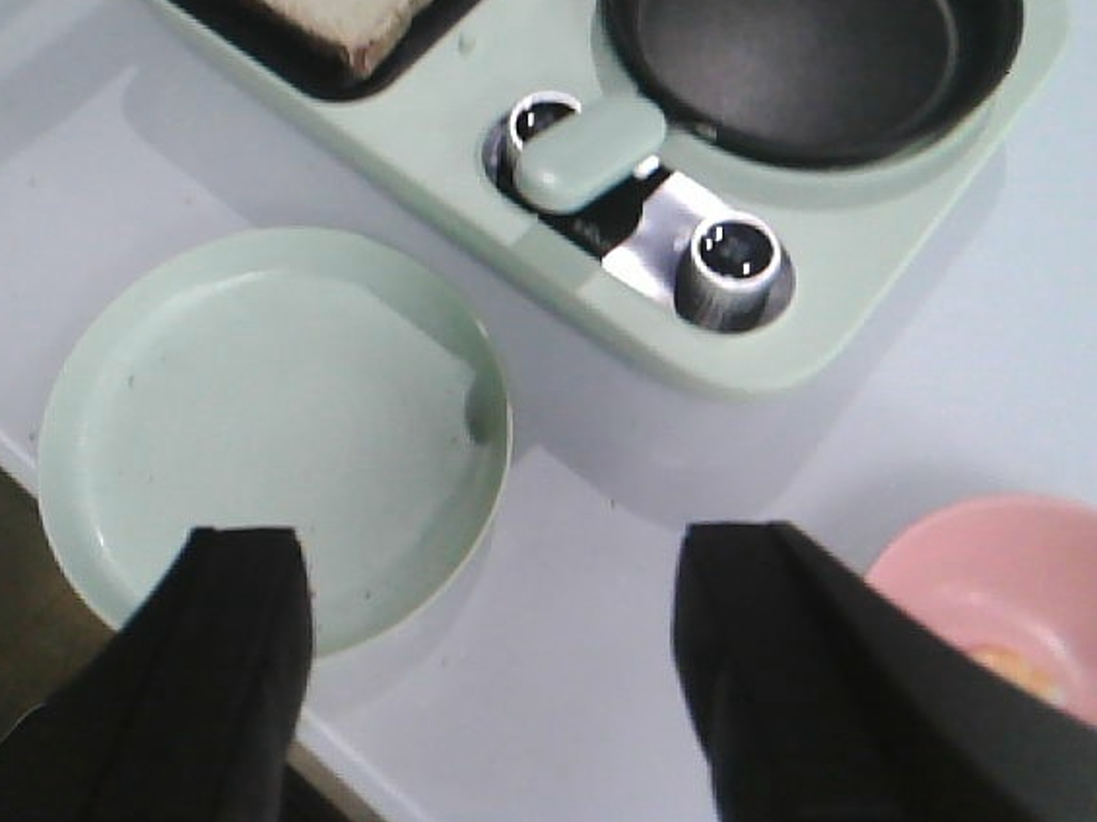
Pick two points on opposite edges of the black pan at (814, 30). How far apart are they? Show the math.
Actual span ≈ 15.9 cm
Edge pixels: (608, 30), (1020, 30)
Span in pixels = 1020 - 608 = 412 px
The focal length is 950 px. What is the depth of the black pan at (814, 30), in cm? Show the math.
Depth = focal length · actual span / span in pixels = 950 · 15.9 / 412 = 36.7 cm
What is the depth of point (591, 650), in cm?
36.3
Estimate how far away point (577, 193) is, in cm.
32.4
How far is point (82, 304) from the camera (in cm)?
42.5
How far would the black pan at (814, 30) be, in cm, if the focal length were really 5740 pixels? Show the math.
Depth = focal length · actual span / span in pixels = 5740 · 15.9 / 412 = 221.5 cm
